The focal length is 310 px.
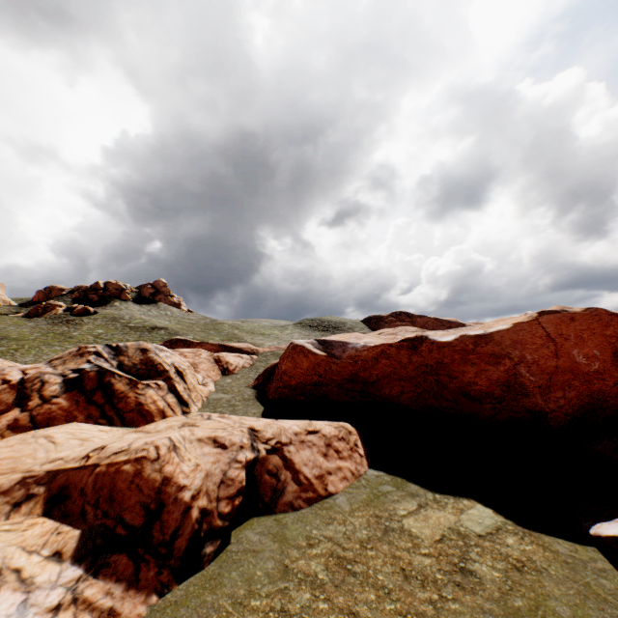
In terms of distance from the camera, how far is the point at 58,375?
789 inches

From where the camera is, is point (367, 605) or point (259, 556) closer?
point (367, 605)

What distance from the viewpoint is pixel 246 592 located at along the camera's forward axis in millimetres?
10070

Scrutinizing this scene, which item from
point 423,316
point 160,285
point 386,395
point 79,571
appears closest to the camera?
point 79,571

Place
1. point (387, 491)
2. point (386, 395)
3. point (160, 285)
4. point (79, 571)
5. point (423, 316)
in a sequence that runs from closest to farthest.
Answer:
point (79, 571) → point (387, 491) → point (386, 395) → point (423, 316) → point (160, 285)

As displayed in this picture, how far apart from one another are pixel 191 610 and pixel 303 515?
5846 millimetres

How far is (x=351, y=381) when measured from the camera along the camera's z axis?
27000mm

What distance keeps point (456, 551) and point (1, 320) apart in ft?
232

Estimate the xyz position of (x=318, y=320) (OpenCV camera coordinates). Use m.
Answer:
(2.22, 2.68, 74.62)

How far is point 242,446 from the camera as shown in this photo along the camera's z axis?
14.8 meters

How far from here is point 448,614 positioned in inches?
386

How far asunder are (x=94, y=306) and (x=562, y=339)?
7644 cm

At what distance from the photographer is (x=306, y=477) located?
15641mm

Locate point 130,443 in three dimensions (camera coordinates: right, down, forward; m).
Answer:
(-7.50, 5.67, 13.01)

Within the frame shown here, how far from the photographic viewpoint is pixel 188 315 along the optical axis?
75000 millimetres

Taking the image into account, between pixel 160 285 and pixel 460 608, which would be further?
pixel 160 285

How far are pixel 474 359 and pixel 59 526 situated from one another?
941 inches

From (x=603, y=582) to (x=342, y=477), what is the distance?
10.4 meters

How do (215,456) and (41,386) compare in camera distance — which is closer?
(215,456)

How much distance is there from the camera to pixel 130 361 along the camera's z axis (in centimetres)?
2403

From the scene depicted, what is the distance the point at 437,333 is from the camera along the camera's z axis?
33.3 m

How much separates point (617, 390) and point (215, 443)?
91.0 ft

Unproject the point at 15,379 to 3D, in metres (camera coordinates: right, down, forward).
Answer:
(-18.15, 4.34, 19.14)
